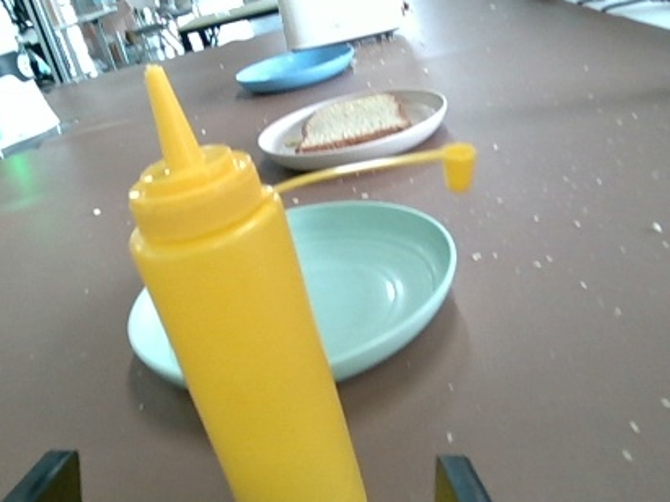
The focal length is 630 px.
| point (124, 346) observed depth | 40 cm. |
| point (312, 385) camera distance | 21 cm. |
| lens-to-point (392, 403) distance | 30 cm. |
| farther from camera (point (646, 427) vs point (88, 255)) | Point (88, 255). |
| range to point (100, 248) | 55 cm. |
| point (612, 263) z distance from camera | 37 cm. |
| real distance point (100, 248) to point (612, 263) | 41 cm. |
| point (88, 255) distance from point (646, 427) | 45 cm. |
